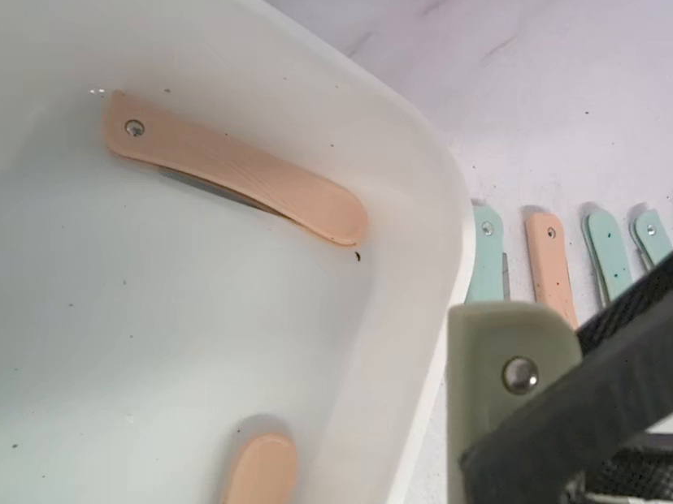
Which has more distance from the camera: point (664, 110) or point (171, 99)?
point (664, 110)
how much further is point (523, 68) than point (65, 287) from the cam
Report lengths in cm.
9.6 cm
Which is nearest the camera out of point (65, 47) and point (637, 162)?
point (65, 47)
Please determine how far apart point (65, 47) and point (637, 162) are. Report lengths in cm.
29.4 cm
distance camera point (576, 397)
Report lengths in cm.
6.3 cm
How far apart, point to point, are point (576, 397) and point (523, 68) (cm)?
28.8 cm
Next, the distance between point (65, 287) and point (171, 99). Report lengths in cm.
7.1 cm
